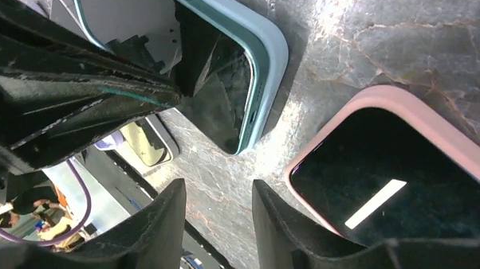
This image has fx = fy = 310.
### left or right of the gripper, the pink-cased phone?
Right.

